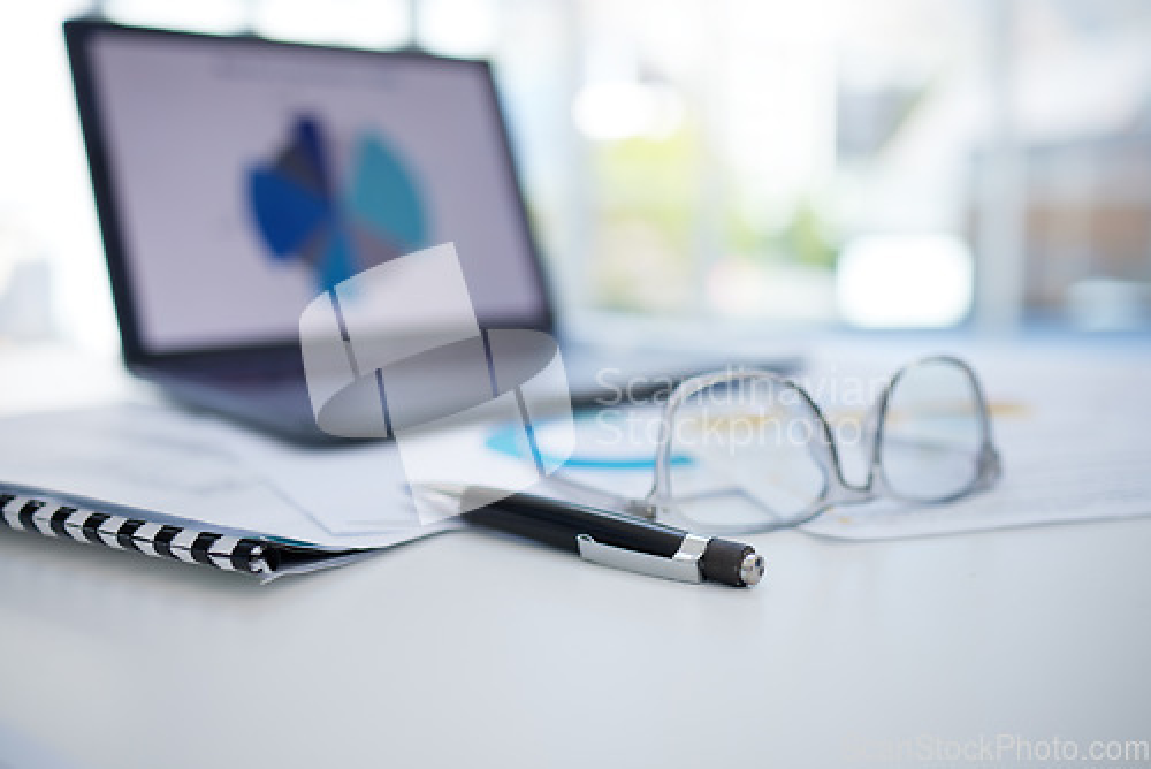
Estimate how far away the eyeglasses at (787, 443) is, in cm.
47.0
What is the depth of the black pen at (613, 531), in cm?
35.9
